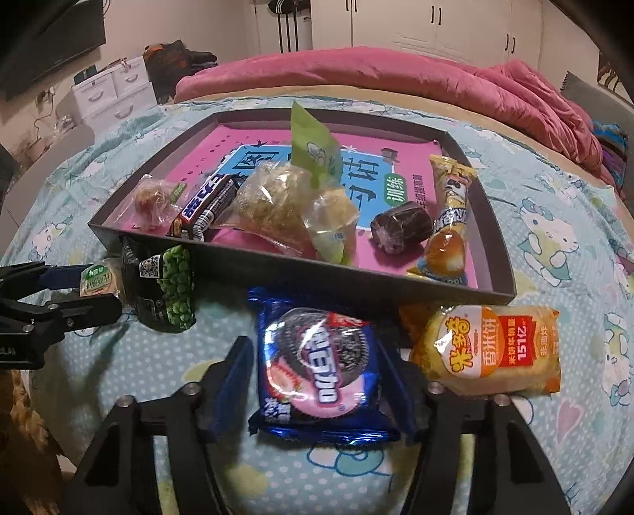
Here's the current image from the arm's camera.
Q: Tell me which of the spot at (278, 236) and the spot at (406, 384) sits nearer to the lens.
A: The spot at (406, 384)
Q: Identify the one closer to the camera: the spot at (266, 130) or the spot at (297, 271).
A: The spot at (297, 271)
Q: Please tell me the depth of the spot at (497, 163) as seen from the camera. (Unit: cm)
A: Roughly 22.7 cm
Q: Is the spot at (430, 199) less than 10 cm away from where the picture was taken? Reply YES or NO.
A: NO
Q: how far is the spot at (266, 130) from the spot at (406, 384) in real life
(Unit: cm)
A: Roughly 30.2 cm
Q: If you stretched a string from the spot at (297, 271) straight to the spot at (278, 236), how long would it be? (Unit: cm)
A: Roughly 3.5 cm
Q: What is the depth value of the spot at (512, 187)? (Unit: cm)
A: Roughly 19.2 cm
